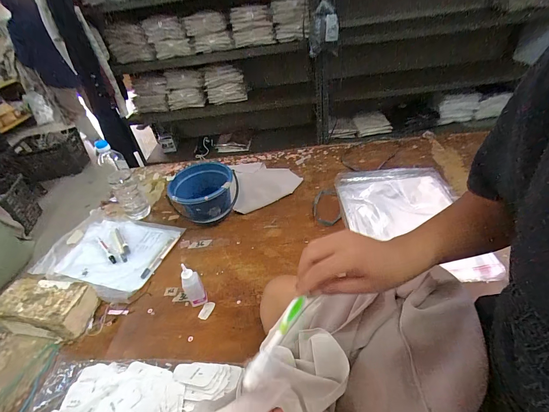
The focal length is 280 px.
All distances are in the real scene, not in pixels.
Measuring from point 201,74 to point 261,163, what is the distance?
111.4 cm

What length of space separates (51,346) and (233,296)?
404mm

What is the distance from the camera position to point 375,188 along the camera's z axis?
88.4 centimetres

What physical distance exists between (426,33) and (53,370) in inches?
95.14

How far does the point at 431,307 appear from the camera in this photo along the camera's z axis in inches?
15.81

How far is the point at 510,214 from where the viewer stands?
1.159 ft

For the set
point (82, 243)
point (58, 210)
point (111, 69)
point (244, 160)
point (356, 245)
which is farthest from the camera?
point (58, 210)

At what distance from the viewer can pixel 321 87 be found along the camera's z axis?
6.656ft

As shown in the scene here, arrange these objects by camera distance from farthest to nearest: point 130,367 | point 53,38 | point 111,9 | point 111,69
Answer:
point 111,69 → point 53,38 → point 111,9 → point 130,367

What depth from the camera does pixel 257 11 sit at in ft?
5.140

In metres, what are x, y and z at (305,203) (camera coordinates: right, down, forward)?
(0.098, -0.009, 0.911)

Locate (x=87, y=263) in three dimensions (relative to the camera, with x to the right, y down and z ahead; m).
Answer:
(-0.516, 0.160, 0.784)

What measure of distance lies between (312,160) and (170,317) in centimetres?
71.0

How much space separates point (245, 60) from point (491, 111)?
73.64 inches

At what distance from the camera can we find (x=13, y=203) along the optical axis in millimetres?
1787

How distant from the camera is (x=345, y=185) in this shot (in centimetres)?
93.1

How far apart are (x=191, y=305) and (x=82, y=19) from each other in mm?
1745

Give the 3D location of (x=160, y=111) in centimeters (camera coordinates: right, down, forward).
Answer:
(-78.1, -64.7, 195.1)

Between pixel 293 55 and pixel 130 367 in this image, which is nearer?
pixel 130 367

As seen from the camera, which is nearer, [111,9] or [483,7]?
[111,9]

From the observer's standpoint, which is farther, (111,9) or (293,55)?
(293,55)

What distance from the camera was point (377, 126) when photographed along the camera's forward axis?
224.7 centimetres

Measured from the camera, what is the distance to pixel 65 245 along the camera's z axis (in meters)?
0.816
